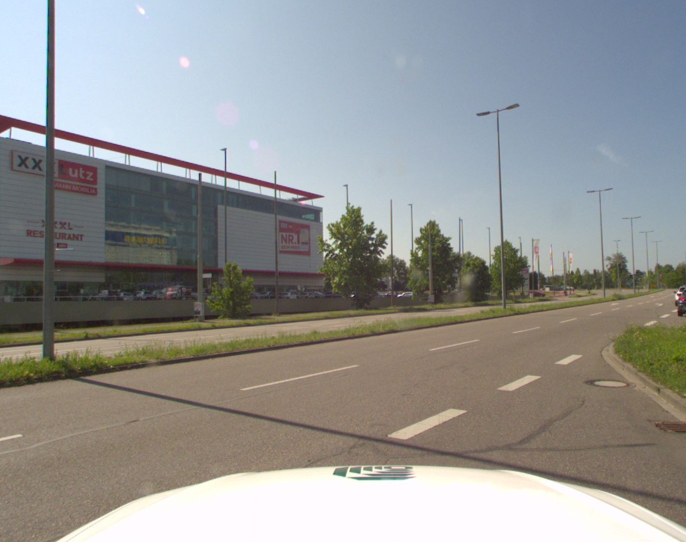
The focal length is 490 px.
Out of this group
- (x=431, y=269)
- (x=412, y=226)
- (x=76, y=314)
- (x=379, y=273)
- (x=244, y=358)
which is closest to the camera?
(x=244, y=358)

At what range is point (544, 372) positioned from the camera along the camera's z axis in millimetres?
8792

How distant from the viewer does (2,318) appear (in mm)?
28743

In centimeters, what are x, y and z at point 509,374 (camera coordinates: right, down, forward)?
(307, 187, 876)

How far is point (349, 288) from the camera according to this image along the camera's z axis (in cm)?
4712

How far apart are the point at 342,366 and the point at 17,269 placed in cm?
8250

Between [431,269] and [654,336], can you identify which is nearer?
[654,336]

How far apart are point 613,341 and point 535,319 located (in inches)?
452

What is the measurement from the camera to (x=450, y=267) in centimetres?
5857

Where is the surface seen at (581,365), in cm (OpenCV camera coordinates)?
(482, 187, 955)

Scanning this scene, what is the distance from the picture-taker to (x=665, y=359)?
8739 millimetres

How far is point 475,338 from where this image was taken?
15.3 metres

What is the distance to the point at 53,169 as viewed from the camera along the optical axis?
1024 centimetres

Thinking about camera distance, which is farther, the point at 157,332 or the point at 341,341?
the point at 157,332

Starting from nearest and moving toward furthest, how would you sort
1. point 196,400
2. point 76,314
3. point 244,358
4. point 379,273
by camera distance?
point 196,400, point 244,358, point 76,314, point 379,273

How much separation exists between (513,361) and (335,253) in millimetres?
38419

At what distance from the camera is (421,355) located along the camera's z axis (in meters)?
11.7

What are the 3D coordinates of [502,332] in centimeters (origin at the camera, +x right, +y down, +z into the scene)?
(581, 221, 1734)

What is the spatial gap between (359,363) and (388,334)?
6677mm

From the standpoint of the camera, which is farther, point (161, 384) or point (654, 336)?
point (654, 336)

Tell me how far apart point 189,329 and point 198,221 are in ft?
29.1

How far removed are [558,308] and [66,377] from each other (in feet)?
103

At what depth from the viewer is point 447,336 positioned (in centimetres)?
1591
